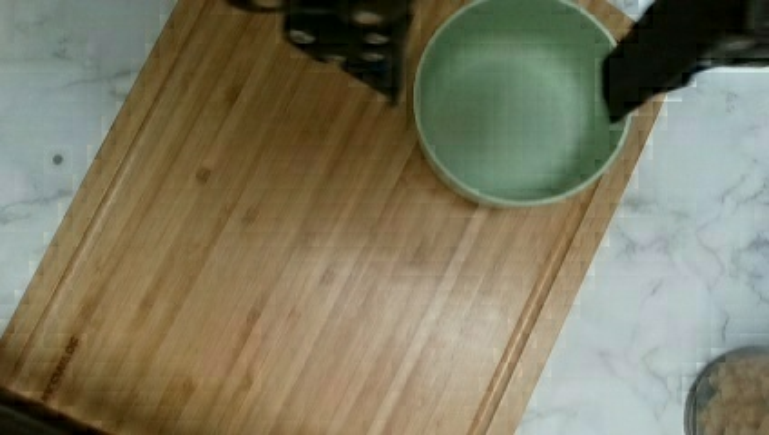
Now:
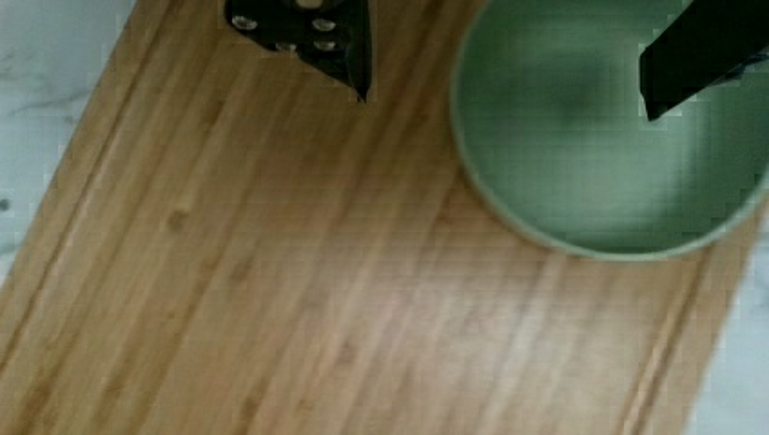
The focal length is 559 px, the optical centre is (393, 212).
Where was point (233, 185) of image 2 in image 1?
[246, 151]
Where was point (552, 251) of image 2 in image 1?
[478, 205]
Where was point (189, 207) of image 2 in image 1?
[212, 166]
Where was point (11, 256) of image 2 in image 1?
[69, 198]
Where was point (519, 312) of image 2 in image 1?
[452, 249]
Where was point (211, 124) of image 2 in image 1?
[230, 104]
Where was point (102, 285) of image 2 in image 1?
[143, 221]
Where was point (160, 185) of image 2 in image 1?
[190, 148]
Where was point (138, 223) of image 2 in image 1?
[172, 176]
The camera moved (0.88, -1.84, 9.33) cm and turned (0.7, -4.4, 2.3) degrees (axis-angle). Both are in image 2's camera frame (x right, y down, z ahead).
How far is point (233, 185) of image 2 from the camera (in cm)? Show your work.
Same point in image 1: (246, 151)
Lens distortion: small
Corrected for the turn = (246, 151) rotated by (-0.7, 4.4, -2.3) degrees = (289, 164)
Disparity in x = 289 - 233 = 56 px
Pixels from centre = 289 - 393 = -104 px
Depth = (focal length * move right - pixels from centre * move ahead) / disparity = (559 * 0.88 - (-104) * 9.33) / 56 = (491.92 - (-970.32)) / 56 = 1462.24 / 56 = 26.1 cm
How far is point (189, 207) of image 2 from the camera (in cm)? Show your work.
Same point in image 1: (212, 166)
Lens distortion: small
Corrected for the turn = (212, 166) rotated by (-0.7, 4.4, -2.3) degrees = (257, 180)
Disparity in x = 257 - 189 = 68 px
Pixels from centre = 257 - 393 = -136 px
Depth = (focal length * move right - pixels from centre * move ahead) / disparity = (559 * 0.88 - (-136) * 9.33) / 68 = (491.92 - (-1268.88)) / 68 = 1760.8 / 68 = 25.9 cm
